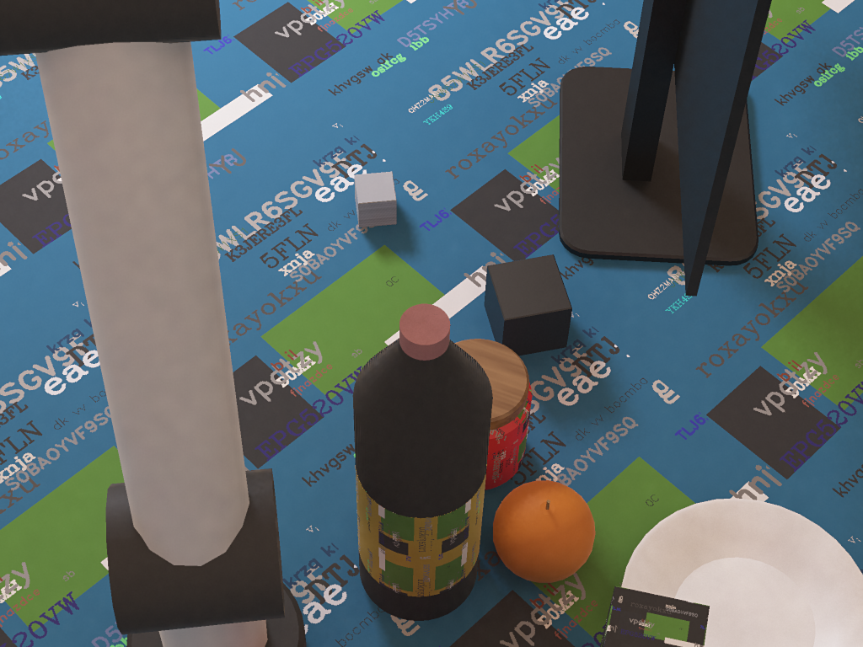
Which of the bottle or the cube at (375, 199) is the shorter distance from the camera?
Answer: The bottle
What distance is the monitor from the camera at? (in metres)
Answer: 1.42 metres
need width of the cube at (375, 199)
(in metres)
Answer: 0.03 metres
